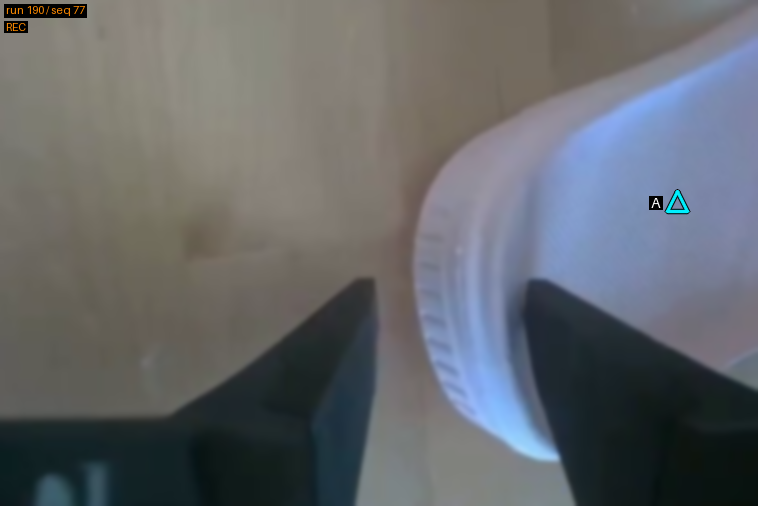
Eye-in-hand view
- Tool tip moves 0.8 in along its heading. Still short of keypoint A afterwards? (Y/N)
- Y
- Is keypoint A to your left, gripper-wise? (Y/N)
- N
